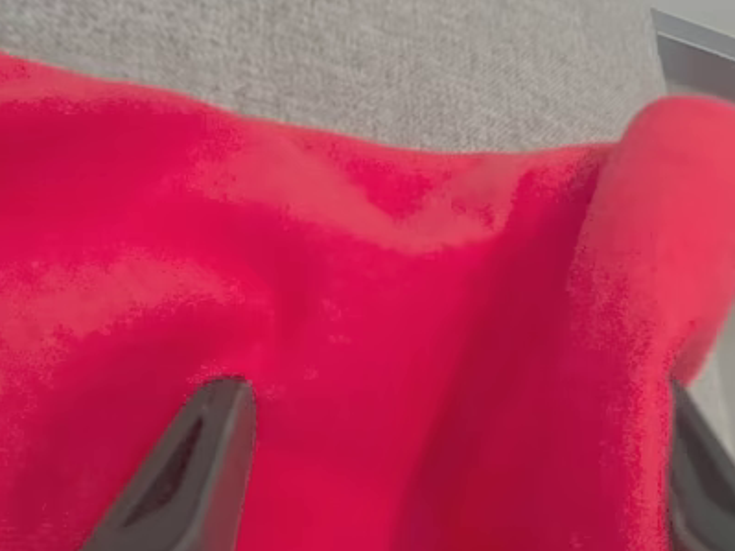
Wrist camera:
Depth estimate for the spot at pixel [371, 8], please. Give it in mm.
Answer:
156
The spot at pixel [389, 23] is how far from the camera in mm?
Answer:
157
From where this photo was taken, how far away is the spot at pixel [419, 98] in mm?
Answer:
152
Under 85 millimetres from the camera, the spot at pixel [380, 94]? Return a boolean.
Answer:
false
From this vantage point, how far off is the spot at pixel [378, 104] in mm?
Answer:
148
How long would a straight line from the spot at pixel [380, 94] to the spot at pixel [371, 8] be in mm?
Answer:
18
